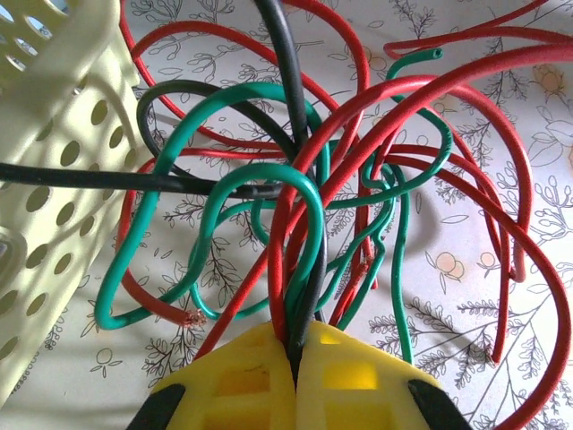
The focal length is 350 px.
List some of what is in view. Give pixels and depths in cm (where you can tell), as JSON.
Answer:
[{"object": "cables", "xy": [295, 188]}, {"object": "floral bench", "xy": [448, 296], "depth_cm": 15.1}, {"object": "yellow basket", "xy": [52, 214], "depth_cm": 10.0}]

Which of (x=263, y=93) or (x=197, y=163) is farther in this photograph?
(x=197, y=163)

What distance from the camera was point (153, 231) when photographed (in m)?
0.148

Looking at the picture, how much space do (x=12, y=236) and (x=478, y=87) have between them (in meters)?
0.213

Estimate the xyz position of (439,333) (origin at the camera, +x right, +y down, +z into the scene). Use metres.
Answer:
(0.063, 0.050, 0.146)

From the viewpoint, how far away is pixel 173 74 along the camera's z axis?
0.172 m

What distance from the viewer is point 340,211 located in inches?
6.24

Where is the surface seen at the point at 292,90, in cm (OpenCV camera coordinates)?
(0.1, -2.3, 6.4)

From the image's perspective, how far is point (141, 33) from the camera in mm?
177

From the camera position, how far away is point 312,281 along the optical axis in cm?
7.5

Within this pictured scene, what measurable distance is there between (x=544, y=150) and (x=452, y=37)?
7.9 centimetres

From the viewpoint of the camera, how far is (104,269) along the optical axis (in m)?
0.142

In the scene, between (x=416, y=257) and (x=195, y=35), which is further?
(x=195, y=35)

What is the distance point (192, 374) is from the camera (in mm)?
67

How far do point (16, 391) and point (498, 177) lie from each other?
224mm

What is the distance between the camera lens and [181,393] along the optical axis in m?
0.061

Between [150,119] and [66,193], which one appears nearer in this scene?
[66,193]

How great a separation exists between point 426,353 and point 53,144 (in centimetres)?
14.9
